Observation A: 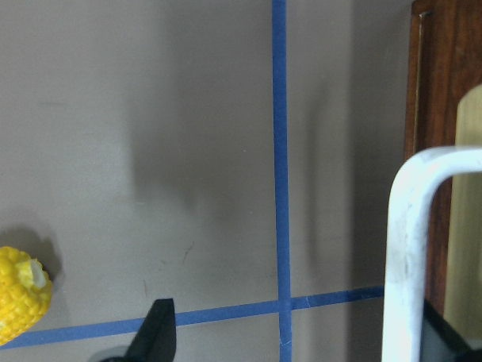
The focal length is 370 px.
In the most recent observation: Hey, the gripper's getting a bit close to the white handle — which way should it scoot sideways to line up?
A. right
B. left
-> A
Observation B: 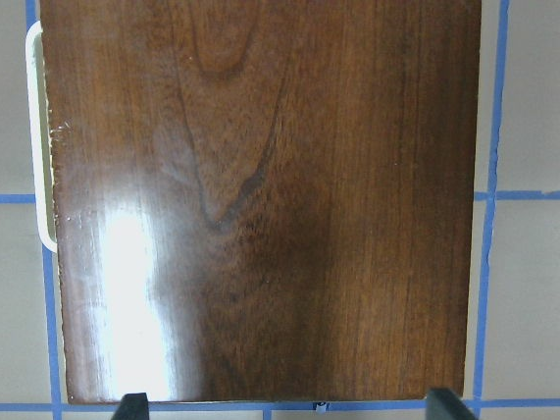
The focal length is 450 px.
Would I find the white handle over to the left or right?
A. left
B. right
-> A
